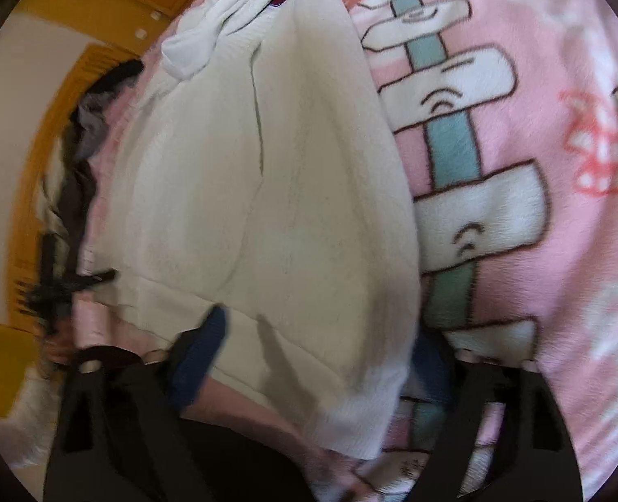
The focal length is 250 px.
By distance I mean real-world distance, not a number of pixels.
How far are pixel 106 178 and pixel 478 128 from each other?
94.9cm

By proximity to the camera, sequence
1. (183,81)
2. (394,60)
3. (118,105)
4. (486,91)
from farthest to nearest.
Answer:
(118,105) → (183,81) → (394,60) → (486,91)

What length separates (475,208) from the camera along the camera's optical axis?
3.49 inches

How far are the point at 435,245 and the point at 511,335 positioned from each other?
53 mm

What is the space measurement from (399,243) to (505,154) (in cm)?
6.3

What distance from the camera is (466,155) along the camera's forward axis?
0.090m

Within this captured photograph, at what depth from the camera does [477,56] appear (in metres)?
0.078

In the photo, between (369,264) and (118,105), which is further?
(118,105)

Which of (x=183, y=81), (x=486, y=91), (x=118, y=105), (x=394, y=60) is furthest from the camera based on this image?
(x=118, y=105)

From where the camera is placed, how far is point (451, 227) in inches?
3.77

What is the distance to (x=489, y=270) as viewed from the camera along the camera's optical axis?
8.4cm

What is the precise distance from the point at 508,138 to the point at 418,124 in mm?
45

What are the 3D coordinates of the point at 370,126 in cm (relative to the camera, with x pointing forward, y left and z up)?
(10.9, -2.9, 6.0)

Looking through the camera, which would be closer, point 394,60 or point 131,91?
point 394,60

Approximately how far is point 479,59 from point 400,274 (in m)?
0.118

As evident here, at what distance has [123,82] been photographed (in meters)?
0.841

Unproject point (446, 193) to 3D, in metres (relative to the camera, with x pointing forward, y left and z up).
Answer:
(0.096, -0.059, 0.025)

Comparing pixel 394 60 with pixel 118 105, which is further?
pixel 118 105

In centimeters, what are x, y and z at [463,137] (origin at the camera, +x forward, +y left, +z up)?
(9.0, -6.9, 5.0)

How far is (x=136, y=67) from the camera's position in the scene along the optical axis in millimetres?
878

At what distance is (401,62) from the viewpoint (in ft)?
0.353

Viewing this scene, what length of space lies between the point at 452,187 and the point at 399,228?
31 millimetres

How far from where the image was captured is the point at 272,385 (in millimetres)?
142
